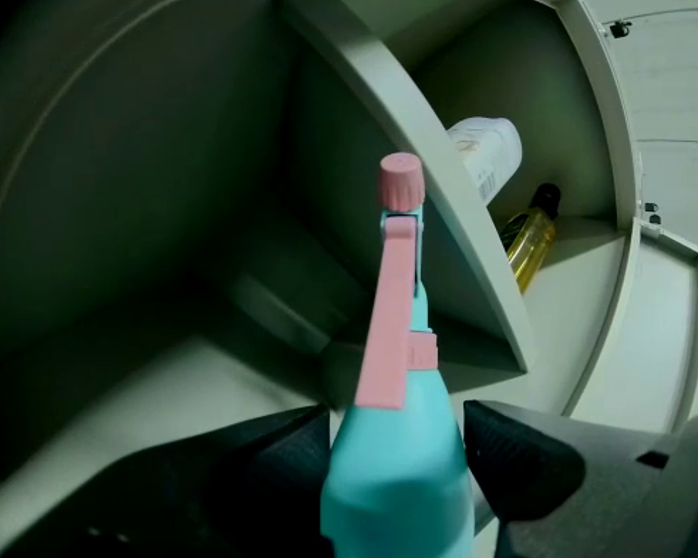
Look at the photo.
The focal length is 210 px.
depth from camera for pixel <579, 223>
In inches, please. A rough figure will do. approximately 7 in
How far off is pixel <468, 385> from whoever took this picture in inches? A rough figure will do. approximately 7 in
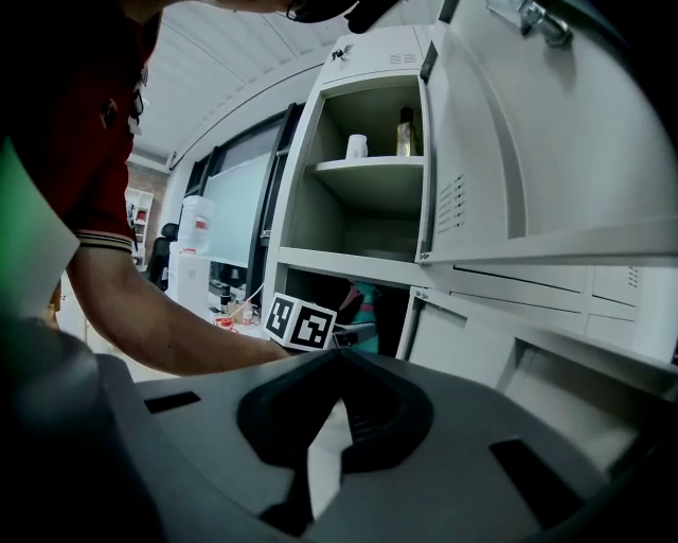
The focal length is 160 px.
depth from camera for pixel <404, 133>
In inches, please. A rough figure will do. approximately 12 in
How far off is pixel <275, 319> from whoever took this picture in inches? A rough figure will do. approximately 8 in
